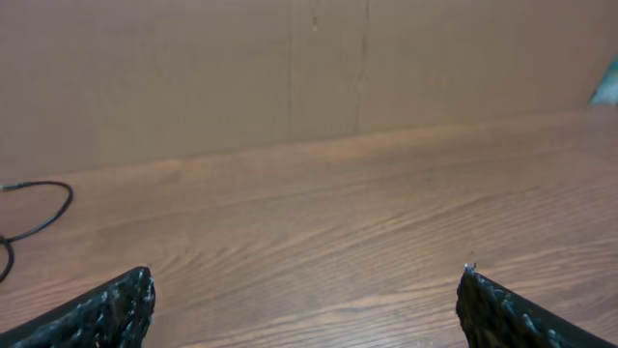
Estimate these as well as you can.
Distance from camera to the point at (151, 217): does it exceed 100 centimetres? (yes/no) no
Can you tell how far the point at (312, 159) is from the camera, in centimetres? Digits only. 60.5
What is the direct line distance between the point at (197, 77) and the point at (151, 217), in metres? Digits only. 0.247
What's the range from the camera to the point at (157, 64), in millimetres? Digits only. 515
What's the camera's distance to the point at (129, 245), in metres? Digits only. 0.427
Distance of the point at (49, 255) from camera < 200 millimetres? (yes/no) no
